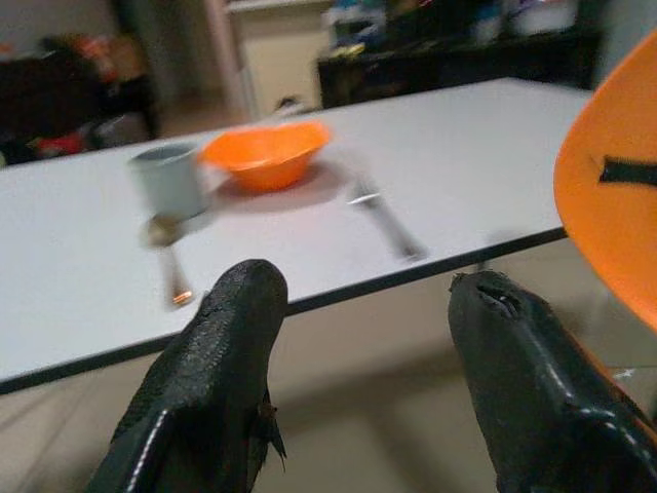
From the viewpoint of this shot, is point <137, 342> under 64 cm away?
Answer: Yes
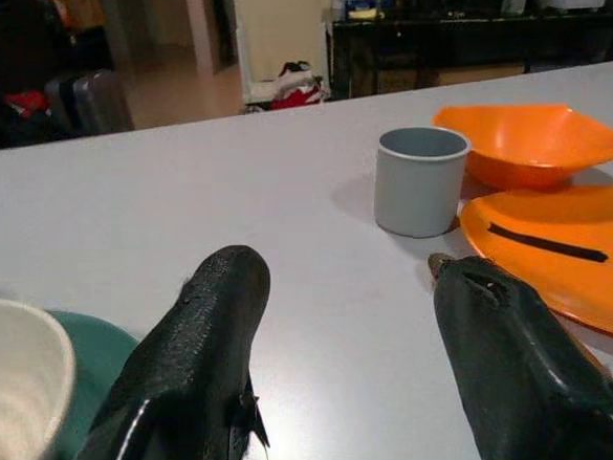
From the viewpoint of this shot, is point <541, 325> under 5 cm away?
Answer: No
